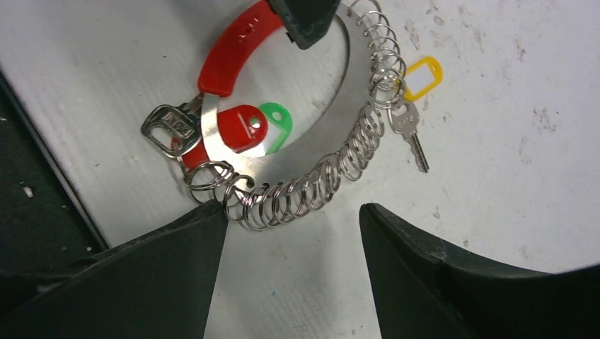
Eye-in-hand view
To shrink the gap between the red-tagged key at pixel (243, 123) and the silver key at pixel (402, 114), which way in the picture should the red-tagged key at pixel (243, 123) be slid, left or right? right
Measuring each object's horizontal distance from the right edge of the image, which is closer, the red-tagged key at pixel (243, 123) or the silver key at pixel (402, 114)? the silver key
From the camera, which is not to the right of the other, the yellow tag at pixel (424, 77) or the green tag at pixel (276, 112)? the green tag
